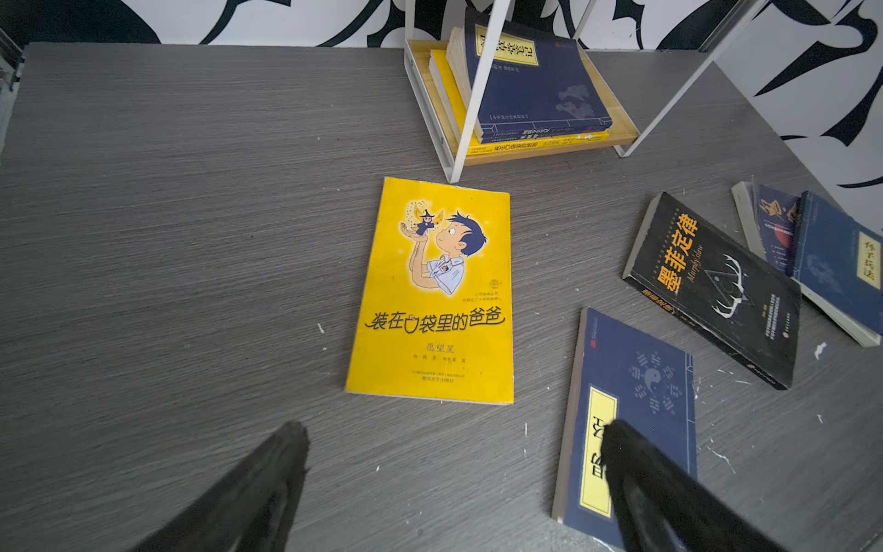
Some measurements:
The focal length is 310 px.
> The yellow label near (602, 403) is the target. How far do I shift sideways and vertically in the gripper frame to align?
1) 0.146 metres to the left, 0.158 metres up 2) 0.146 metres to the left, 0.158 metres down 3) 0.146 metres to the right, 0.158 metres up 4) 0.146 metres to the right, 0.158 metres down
4
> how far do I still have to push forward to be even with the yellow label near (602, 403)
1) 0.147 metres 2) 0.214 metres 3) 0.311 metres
1
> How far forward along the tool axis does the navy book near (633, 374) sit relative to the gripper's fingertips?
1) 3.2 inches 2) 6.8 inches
2
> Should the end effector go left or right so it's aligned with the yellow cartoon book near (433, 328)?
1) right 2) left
2
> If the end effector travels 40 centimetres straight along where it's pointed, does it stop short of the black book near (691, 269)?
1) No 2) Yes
1
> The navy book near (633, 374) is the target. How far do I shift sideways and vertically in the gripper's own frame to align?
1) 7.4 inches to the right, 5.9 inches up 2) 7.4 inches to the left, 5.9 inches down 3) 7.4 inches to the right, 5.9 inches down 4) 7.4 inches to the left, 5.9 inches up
3
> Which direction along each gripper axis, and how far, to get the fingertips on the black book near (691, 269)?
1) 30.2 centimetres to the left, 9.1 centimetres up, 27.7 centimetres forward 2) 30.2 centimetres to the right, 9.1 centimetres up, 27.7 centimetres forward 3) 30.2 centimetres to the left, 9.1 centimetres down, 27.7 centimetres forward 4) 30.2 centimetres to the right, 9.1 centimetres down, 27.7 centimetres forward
4
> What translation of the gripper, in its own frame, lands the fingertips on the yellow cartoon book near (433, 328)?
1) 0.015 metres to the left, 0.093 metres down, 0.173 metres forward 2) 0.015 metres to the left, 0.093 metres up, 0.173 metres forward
1
